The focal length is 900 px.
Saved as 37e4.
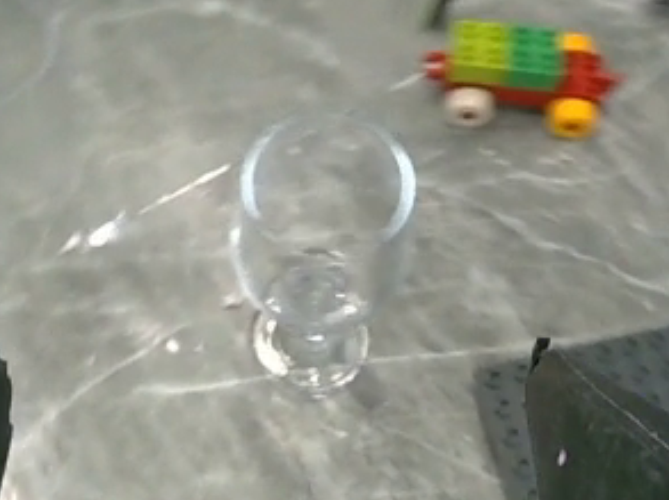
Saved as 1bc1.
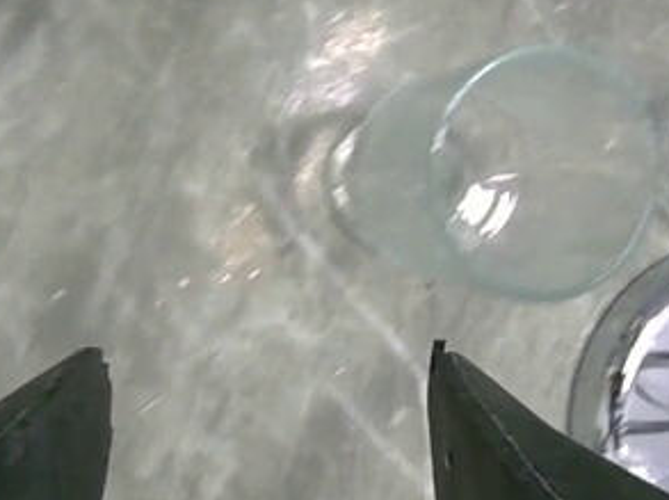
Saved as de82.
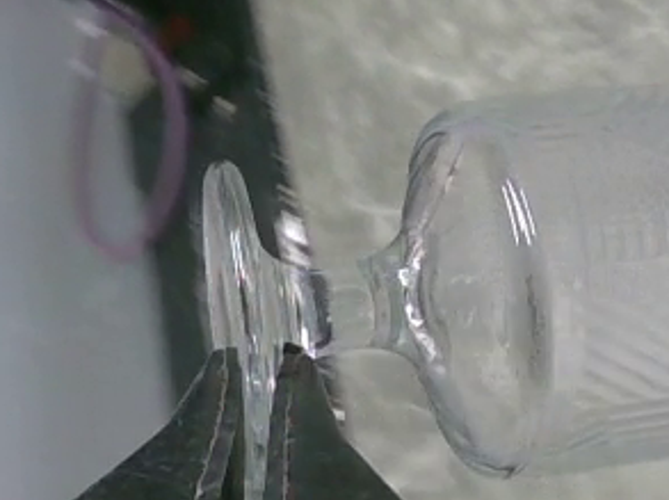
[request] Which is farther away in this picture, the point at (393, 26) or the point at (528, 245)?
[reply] The point at (393, 26).
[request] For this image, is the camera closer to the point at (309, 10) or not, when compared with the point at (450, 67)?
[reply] No.
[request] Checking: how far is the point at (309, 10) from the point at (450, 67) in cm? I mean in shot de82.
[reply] 11.5 cm.
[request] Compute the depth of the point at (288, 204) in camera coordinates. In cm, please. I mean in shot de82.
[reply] 48.5 cm.
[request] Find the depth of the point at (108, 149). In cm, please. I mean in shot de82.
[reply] 61.2 cm.
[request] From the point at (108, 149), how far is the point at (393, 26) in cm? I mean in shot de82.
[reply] 24.4 cm.
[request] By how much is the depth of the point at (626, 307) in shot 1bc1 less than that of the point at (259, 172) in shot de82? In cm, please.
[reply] 13.7 cm.
